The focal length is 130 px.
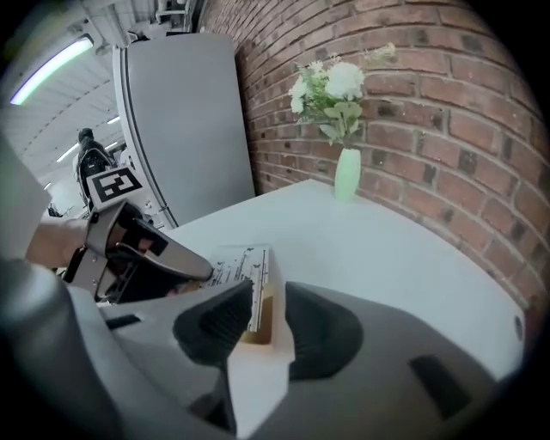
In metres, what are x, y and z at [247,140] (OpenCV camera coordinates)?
(-0.141, -0.500, 0.737)

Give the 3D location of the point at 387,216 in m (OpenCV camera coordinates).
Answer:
(0.264, -0.006, 0.232)

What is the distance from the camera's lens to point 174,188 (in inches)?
20.44

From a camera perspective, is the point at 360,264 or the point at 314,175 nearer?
the point at 360,264

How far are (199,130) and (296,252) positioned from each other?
0.630m

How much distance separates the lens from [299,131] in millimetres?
398

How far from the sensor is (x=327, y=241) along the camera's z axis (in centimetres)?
20.6

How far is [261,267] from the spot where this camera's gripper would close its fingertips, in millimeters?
64

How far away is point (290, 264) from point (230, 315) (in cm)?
11.9

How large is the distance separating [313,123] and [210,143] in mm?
450

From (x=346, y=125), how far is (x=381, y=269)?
273mm

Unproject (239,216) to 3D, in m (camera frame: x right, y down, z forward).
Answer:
(-0.069, -0.007, 0.294)

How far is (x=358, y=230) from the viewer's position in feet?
0.703

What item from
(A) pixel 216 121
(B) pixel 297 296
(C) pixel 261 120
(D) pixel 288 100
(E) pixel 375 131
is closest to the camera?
(B) pixel 297 296

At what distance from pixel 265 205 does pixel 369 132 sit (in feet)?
1.027

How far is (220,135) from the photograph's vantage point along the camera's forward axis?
0.528 m

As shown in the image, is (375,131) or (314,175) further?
(314,175)

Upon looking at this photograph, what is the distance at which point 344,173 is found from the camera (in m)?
0.256

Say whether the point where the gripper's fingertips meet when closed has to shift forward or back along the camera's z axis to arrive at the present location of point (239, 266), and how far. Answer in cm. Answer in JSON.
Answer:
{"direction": "forward", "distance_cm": 6.6}

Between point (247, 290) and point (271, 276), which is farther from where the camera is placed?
point (271, 276)

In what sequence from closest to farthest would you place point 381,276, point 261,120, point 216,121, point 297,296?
1. point 297,296
2. point 381,276
3. point 216,121
4. point 261,120

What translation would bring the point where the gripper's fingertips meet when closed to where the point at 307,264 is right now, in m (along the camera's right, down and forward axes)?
(0.061, 0.011, 0.070)

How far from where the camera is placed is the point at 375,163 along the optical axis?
0.805 feet

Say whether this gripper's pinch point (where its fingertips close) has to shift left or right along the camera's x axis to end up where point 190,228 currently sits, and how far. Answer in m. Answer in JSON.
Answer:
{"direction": "left", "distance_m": 0.181}

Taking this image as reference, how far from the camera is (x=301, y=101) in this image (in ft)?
0.717

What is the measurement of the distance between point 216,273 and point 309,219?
0.642ft

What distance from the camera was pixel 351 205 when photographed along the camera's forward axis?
282 millimetres
